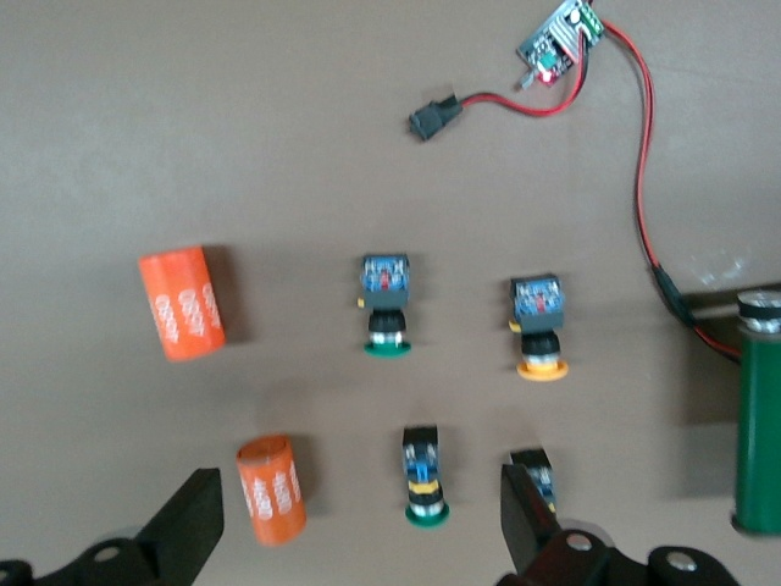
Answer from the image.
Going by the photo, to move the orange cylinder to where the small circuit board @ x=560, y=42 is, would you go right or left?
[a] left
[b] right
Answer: b
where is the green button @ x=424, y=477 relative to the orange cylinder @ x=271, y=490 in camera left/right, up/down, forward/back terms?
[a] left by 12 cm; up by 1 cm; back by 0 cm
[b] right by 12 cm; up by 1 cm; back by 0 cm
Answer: b
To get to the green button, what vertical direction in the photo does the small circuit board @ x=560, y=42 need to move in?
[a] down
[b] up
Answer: a
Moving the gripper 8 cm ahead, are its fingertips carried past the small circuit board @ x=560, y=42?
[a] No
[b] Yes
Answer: a
